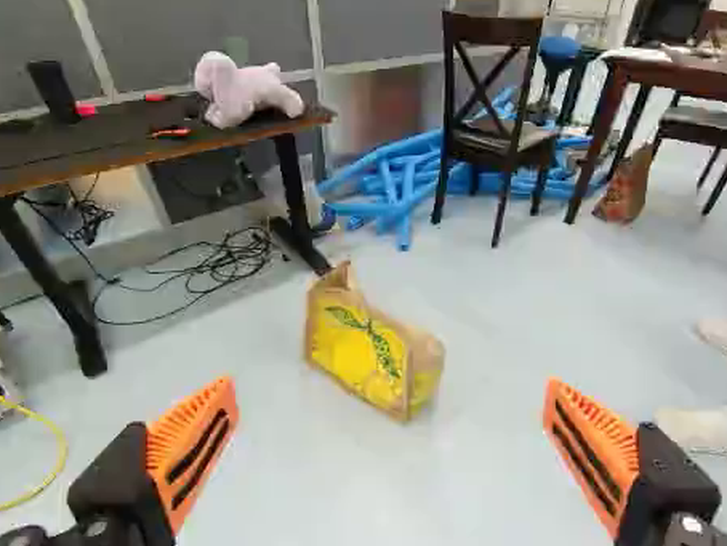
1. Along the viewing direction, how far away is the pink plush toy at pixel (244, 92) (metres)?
around 1.24 meters
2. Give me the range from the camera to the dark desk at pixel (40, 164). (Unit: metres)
around 1.03 meters
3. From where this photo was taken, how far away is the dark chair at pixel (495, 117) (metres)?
around 1.56 meters
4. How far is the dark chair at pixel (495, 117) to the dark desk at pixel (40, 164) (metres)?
around 1.48 meters
